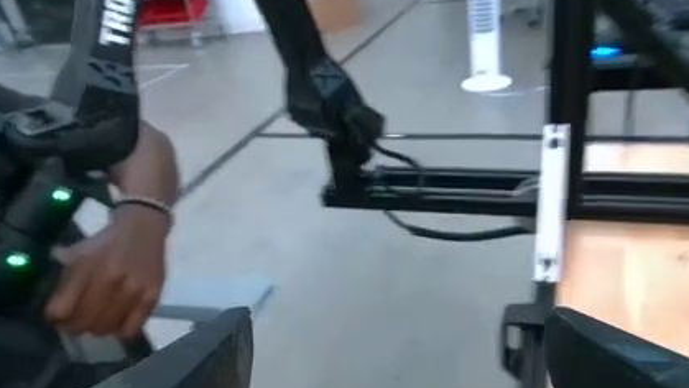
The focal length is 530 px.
**Can you tell how far the spot at pixel (189, 25) is from the camera?
(a) 5.42 metres
(b) 23.79 metres
(c) 49.84 metres
(d) 11.35 metres**
(a)

**Can you tell me which is farther away, the spot at pixel (390, 242) or the controller at (48, 249)?
(a) the spot at pixel (390, 242)
(b) the controller at (48, 249)**
(a)

**Verify: the spot at pixel (400, 38) has smaller depth from the camera than the spot at pixel (573, 107).
(a) No
(b) Yes**
(a)

**distance camera the spot at pixel (43, 193)
(a) 1.27 metres
(b) 0.36 metres
(c) 0.67 metres
(d) 0.19 metres**
(b)

**Find the distance between the spot at pixel (152, 60) and the camera.
(a) 1.41 metres
(b) 2.74 metres
(c) 5.31 metres**
(c)

